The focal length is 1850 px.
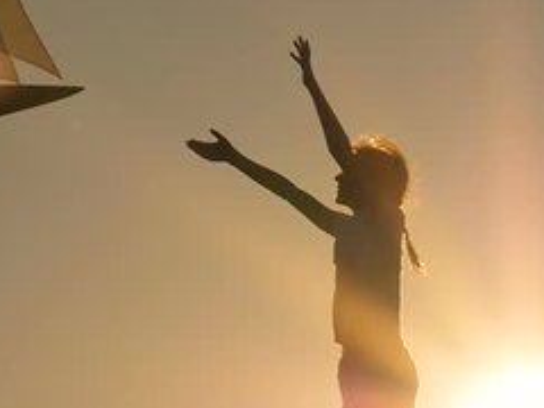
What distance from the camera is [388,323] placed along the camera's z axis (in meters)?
10.2

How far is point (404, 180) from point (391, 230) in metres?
0.34

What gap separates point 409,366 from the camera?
10.2m

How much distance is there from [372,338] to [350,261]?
43cm

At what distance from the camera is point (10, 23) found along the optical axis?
499 inches

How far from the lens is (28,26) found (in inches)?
508

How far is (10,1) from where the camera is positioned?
12764mm

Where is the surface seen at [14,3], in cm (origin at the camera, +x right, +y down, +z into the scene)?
(-179, -139, 1280)

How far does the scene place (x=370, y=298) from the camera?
1015 cm

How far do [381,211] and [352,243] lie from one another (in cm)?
27

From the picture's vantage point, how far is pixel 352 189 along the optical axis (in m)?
10.3

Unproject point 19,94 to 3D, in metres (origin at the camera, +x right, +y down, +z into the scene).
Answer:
(-1.25, -0.54, 9.09)

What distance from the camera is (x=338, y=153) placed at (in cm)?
1025

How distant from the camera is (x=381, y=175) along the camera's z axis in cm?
1033

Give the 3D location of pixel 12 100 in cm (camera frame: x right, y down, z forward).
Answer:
(-126, -50, 893)
